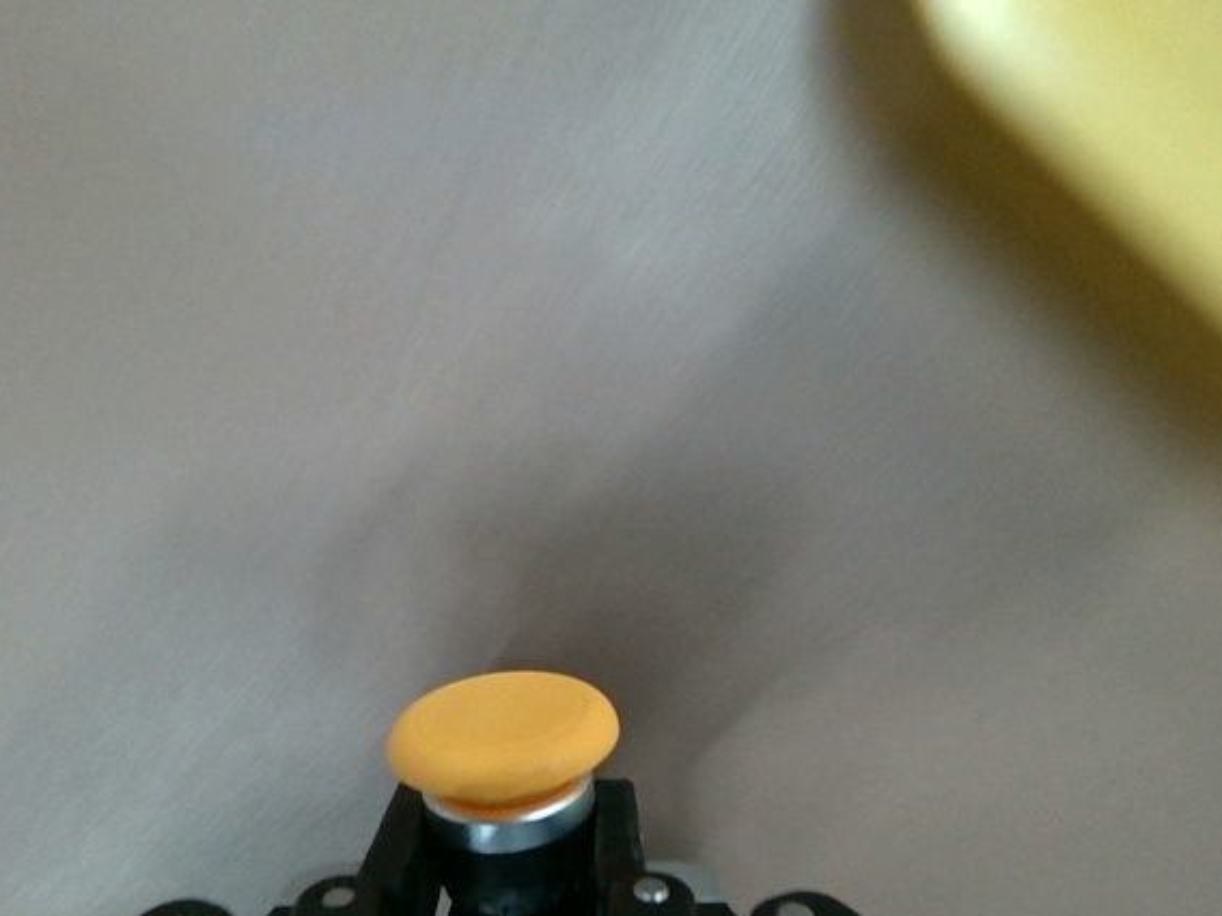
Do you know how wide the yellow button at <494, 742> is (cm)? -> 4 cm
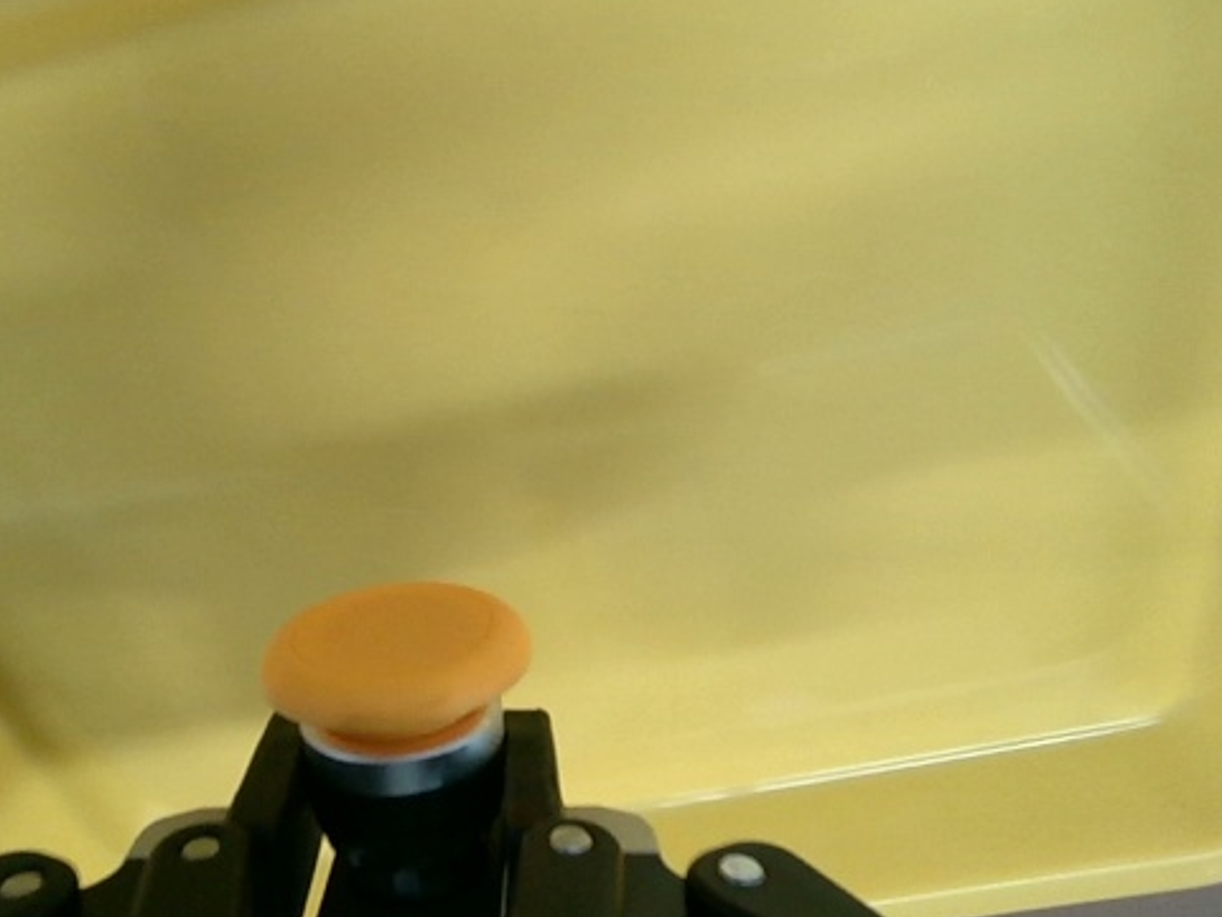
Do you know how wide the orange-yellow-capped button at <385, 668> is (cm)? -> 4 cm
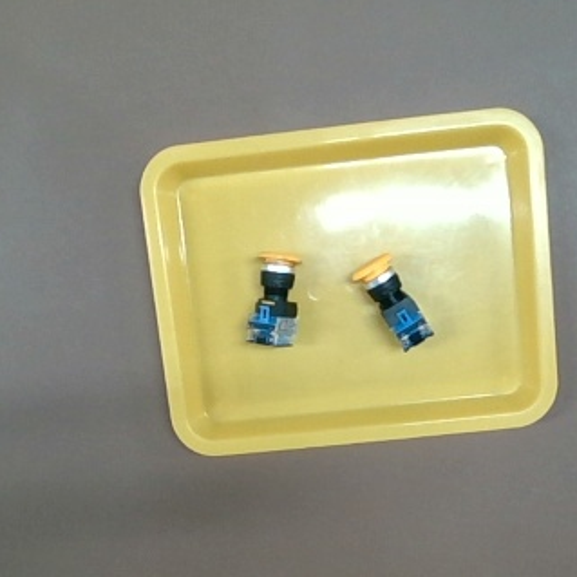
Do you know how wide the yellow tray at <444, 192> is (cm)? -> 33 cm
